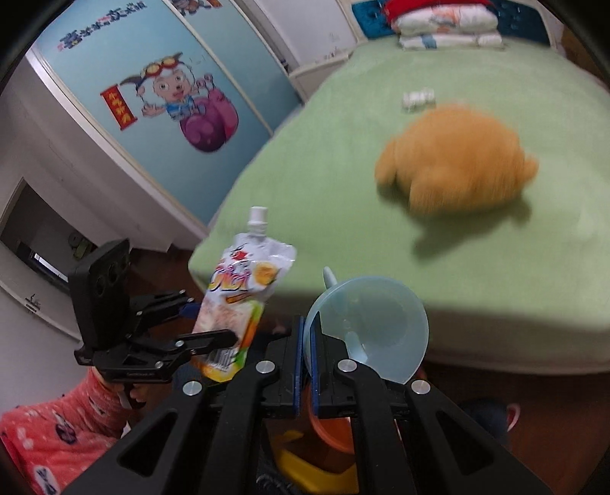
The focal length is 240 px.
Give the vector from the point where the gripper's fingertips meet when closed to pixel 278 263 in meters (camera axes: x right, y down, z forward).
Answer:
(-0.026, -0.038, 0.074)

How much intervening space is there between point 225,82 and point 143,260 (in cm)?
190.5

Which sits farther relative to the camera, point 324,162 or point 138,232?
point 138,232

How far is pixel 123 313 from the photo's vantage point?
0.177 meters

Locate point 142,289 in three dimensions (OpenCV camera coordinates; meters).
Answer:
(-1.478, 0.225, 1.722)

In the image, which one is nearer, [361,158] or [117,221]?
[361,158]

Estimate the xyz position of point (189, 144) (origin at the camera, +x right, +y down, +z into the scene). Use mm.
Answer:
(-659, -673, 1066)

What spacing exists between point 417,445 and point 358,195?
310 millimetres

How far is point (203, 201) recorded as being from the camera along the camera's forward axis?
121.6 cm

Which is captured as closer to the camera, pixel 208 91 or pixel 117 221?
pixel 208 91

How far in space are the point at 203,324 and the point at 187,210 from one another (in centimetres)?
115.8

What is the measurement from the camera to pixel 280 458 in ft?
1.283

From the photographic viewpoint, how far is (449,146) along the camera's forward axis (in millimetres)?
175

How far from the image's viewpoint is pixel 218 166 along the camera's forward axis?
4.130ft

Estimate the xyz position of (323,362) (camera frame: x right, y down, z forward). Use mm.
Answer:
(6, 38, 86)

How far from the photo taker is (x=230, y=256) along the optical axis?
0.683ft

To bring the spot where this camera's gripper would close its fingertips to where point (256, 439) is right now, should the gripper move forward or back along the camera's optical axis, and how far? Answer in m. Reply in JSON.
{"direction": "back", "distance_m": 0.077}

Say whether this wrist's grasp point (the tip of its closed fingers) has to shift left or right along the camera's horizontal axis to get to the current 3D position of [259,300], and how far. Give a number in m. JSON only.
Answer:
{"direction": "left", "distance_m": 0.042}

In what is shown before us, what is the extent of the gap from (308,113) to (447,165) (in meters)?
0.579

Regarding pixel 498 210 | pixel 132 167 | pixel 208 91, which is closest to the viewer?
pixel 498 210

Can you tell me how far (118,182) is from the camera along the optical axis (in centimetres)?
91.6

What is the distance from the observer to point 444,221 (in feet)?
0.757

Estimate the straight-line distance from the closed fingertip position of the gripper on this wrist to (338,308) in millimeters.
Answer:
21

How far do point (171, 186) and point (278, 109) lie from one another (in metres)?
1.128

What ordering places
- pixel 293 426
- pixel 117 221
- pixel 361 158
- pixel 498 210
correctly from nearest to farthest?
pixel 498 210, pixel 361 158, pixel 293 426, pixel 117 221

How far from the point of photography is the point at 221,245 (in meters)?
0.454

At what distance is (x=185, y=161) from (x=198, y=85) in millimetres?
528
